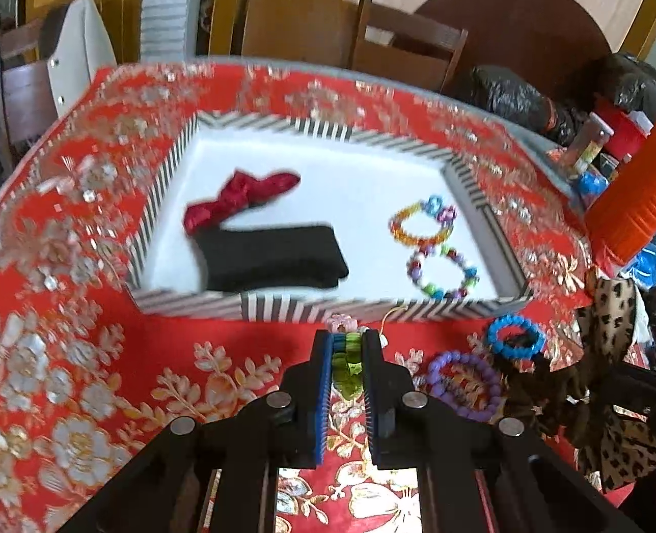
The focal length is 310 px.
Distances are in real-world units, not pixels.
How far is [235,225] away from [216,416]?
6.19 inches

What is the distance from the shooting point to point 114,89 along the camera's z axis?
1.239ft

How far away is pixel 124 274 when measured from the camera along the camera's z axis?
0.695ft

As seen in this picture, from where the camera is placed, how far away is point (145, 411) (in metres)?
0.16

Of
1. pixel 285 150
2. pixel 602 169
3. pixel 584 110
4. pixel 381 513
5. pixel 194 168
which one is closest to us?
pixel 381 513

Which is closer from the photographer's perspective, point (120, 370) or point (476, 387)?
point (120, 370)

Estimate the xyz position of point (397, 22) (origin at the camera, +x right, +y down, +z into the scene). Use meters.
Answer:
(0.201, -0.759, 0.739)

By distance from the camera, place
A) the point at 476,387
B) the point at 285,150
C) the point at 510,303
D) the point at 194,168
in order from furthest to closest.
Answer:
the point at 285,150, the point at 194,168, the point at 510,303, the point at 476,387

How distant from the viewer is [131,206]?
25.2 cm

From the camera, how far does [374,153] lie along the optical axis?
0.36 m

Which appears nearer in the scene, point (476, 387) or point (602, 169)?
point (476, 387)

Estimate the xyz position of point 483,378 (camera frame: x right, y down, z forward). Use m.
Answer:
(0.127, 0.094, 0.226)

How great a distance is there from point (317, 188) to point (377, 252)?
9.3cm

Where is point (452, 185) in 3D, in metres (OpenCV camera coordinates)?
(0.159, -0.104, 0.371)

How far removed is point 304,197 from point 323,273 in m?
0.10

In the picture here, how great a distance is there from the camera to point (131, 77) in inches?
15.76

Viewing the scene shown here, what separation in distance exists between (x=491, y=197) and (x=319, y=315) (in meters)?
0.33

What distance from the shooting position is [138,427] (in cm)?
15.3

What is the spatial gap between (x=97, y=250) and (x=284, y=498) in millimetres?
238

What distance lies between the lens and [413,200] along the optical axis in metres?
0.34

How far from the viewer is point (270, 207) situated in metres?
0.28

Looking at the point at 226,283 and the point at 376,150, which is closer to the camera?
the point at 226,283

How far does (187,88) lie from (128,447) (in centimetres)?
48.4
